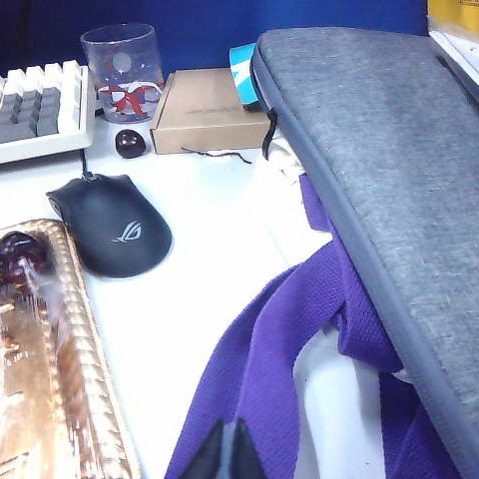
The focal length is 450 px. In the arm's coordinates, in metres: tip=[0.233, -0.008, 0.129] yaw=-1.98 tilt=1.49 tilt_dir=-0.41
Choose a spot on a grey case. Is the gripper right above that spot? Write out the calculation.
Grey case: pixel (426, 199)
Where the gripper would land: below the picture
Gap right in the picture ≈ 0.079 m
Gap up in the picture ≈ 0.135 m
Picture right, in the arm's axes = (cos(yaw), sin(yaw)) = (cos(-1.98), sin(-1.98)) = (-0.398, -0.917)
Picture up, in the arm's axes = (-sin(yaw), cos(yaw)) = (0.917, -0.398)
Move = gap right × picture right + gap up × picture up = 0.079 × (-0.398, -0.917) + 0.135 × (0.917, -0.398) = (0.092, -0.126) m
New position = tip + move = (0.233, -0.008) + (0.092, -0.126) = (0.325, -0.134) m
Length of the move = √(0.092² + (-0.126)²) = 0.156 m
Lined up (within 0.02 m)? 0.156 ≥ 0.02, so no
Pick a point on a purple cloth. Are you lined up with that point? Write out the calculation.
Purple cloth: pixel (266, 359)
Where the gripper would land: below the picture
Gap right in the picture ≈ 0.000 m
Gap up in the picture ≈ 0.076 m
Picture right, in the arm's axes = (cos(yaw), sin(yaw)) = (cos(-1.98), sin(-1.98)) = (-0.398, -0.917)
Picture up, in the arm's axes = (-sin(yaw), cos(yaw)) = (0.917, -0.398)
Move = gap right × picture right + gap up × picture up = 0.000 × (-0.398, -0.917) + 0.076 × (0.917, -0.398) = (0.070, -0.030) m
New position = tip + move = (0.233, -0.008) + (0.070, -0.030) = (0.303, -0.038) m
Length of the move = √(0.070² + (-0.030)²) = 0.076 m
Lined up (within 0.02 m)? 0.076 ≥ 0.02, so no
